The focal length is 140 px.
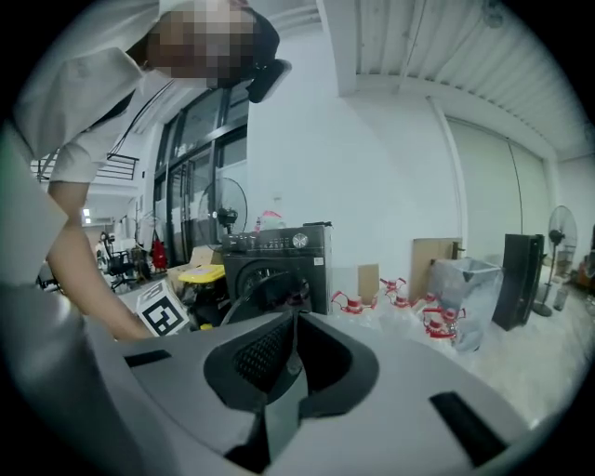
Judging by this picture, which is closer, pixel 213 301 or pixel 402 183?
pixel 213 301

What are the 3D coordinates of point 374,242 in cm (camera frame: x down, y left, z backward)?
(1.6, -75.3, -126.2)

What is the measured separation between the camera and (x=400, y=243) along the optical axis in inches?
46.85

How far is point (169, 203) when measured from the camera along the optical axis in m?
2.612

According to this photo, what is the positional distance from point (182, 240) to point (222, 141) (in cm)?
215.3

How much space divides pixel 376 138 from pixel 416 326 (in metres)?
1.619

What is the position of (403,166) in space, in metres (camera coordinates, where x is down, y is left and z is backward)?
(-0.734, -1.065, -1.096)

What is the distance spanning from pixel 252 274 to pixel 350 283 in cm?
104.3

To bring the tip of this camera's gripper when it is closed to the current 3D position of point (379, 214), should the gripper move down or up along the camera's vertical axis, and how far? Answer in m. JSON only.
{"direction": "up", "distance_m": 0.306}

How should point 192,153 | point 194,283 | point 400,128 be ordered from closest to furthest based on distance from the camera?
1. point 194,283
2. point 400,128
3. point 192,153

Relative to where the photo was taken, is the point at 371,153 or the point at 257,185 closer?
the point at 371,153

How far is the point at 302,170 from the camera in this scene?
138.5 cm

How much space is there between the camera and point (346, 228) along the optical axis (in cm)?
132.8

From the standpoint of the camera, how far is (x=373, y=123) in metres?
1.113

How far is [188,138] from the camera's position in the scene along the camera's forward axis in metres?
2.387

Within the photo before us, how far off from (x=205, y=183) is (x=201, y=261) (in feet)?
4.903

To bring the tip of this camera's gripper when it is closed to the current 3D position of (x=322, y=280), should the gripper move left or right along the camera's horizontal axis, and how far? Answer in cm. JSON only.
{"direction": "right", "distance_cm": 12.3}

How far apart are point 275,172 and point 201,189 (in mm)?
1764

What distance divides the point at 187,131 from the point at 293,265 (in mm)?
4294

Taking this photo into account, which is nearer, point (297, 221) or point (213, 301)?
point (213, 301)

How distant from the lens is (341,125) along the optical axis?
1.210 m

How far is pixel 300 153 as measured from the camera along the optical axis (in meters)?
1.369

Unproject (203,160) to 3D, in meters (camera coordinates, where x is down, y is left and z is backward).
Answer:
(-1.568, 1.832, -2.208)

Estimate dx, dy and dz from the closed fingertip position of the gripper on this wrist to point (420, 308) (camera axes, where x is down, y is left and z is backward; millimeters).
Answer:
(331, -708, -485)

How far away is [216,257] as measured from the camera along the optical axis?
65.28 inches

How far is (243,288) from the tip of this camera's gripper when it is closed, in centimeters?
76.2

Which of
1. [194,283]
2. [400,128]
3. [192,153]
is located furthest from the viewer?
[192,153]
